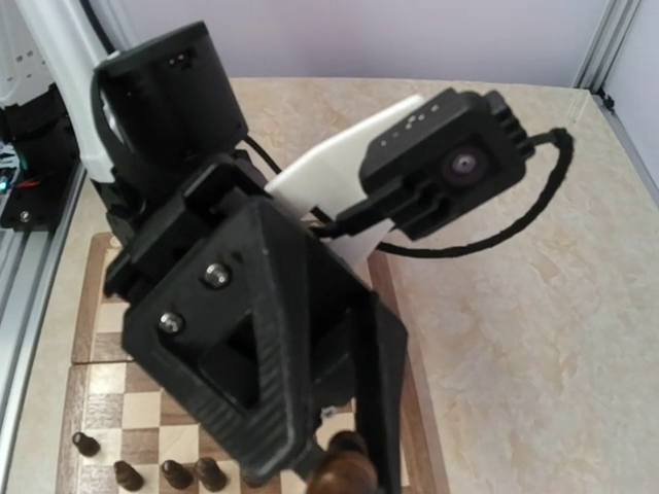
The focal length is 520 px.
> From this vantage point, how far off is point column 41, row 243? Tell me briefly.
I'd estimate 0.522 m.
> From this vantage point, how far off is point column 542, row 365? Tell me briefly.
I'd estimate 0.463 m.
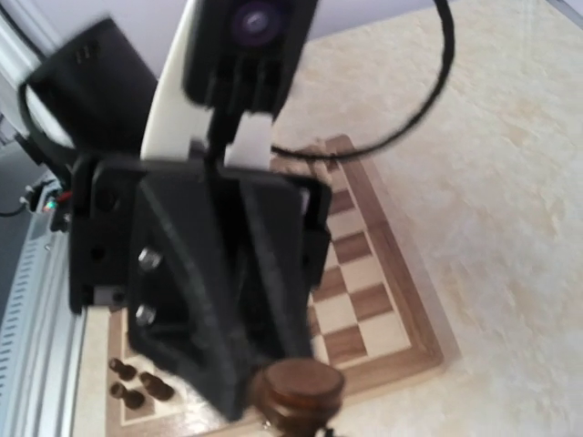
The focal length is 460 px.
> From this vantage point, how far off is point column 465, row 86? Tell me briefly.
I'd estimate 0.552 m.
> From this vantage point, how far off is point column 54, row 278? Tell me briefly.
I'd estimate 0.538 m.
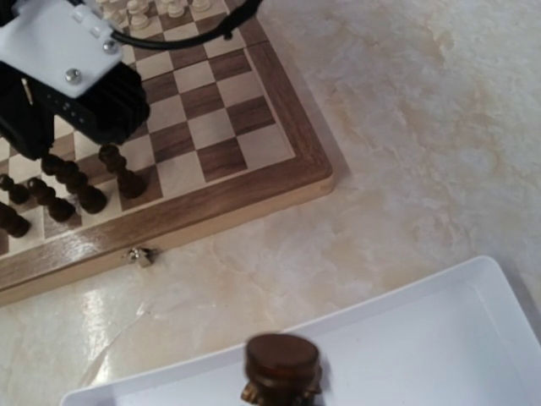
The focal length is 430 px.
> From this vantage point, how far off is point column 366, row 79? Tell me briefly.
I'd estimate 0.356 m.
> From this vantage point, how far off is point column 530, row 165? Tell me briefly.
I'd estimate 0.299 m.
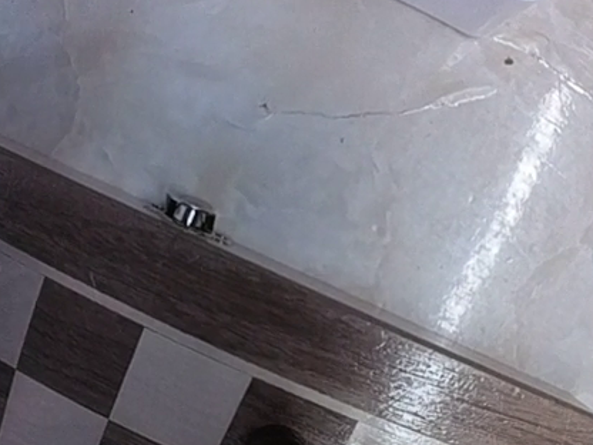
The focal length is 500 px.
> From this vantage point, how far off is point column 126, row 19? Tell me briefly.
I'd estimate 0.143 m.
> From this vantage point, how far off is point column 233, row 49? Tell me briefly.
I'd estimate 0.144 m.
